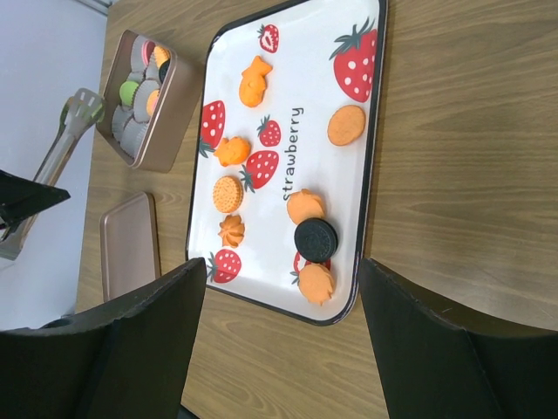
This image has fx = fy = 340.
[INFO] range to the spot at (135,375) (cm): 8
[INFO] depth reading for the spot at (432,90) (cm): 30
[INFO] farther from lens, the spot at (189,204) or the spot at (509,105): spot at (189,204)
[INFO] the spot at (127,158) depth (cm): 55
